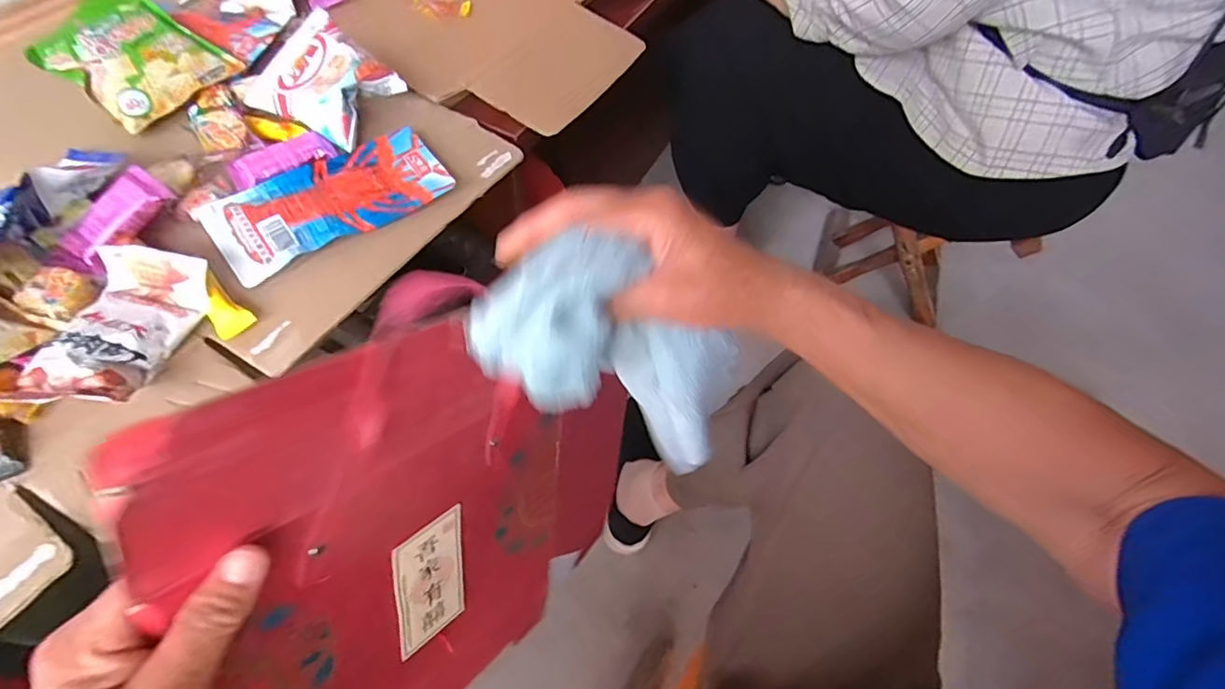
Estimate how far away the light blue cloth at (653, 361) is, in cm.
30.9
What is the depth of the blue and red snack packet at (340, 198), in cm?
49.6
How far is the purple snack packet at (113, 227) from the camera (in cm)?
43.6
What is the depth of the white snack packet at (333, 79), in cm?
53.4
